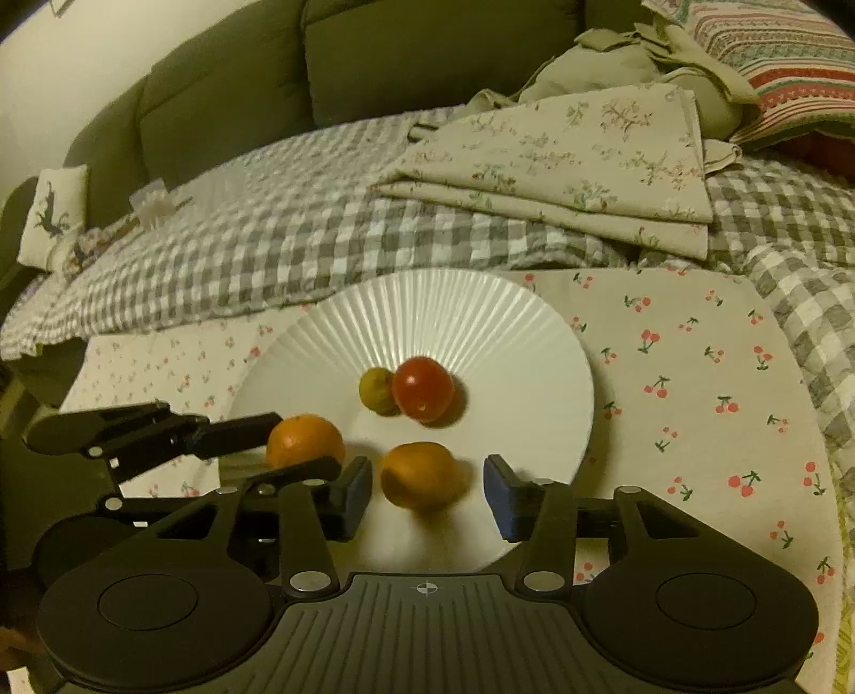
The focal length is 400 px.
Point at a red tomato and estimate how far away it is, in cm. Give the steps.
Position in the image: (422, 386)
Edges: (399, 366), (444, 411)
Size in the image = sqrt((444 - 399)^2 + (411 - 366)^2) = 64 px
True size: about 3.5 cm
Depth = focal length * true size / size in the image = 400 * 3.5 / 64 = 21.9 cm
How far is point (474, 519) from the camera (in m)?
0.17
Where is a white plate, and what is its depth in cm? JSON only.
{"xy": [521, 364], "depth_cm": 21.6}
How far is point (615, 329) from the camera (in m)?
0.23
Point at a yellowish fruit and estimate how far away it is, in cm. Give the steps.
Position in the image: (375, 384)
Edges: (373, 368), (380, 414)
Size in the image = sqrt((380 - 373)^2 + (414 - 368)^2) = 47 px
True size: about 2.8 cm
Depth = focal length * true size / size in the image = 400 * 2.8 / 47 = 23.8 cm
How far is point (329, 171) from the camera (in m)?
0.44
